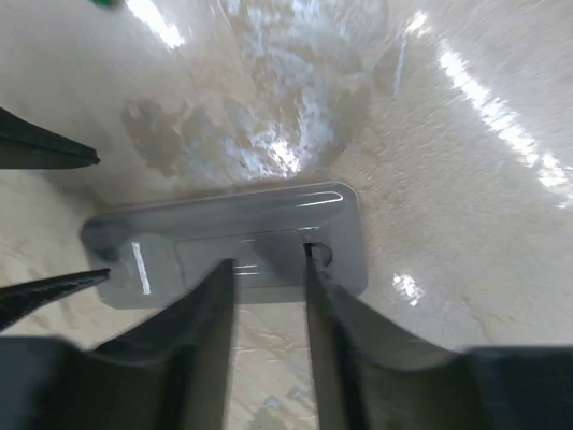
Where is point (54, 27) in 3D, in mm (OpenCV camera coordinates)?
(-104, -84, 185)

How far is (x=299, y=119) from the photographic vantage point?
0.569ft

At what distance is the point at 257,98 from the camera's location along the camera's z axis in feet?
0.57

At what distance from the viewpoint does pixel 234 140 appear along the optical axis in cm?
18.2

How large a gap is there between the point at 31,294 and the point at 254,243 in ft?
0.27

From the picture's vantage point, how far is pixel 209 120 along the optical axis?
0.598 feet

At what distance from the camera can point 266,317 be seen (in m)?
0.21

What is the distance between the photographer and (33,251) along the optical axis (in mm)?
228

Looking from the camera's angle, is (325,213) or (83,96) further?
(83,96)

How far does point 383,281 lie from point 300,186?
5.6cm

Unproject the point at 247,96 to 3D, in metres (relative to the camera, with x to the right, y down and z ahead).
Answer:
(-0.016, -0.049, 0.175)

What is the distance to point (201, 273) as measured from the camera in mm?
185

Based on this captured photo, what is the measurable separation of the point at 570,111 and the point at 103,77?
18.8 cm

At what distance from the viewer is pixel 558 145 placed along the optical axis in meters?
0.16

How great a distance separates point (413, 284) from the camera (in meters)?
0.18

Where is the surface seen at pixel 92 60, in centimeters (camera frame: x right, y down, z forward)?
(-8.7, -6.9, 18.6)

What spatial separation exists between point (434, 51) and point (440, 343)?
0.12 metres

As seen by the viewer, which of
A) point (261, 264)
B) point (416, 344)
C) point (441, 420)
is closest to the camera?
point (441, 420)

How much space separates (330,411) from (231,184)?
0.415 feet

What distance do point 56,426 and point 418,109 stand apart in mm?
157

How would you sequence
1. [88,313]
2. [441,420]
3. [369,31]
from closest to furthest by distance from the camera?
[441,420], [369,31], [88,313]

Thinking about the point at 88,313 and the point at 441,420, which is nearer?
the point at 441,420

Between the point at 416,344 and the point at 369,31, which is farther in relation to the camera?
the point at 369,31
